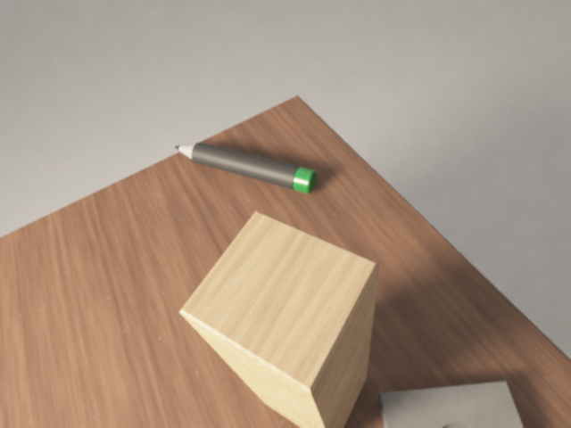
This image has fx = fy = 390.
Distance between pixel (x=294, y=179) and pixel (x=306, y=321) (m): 0.19
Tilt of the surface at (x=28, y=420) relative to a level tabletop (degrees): 0
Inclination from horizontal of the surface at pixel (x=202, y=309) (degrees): 0
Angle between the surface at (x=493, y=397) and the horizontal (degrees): 0
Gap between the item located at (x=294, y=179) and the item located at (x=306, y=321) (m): 0.11
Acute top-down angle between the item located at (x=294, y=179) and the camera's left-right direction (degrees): 25
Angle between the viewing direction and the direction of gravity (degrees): 37
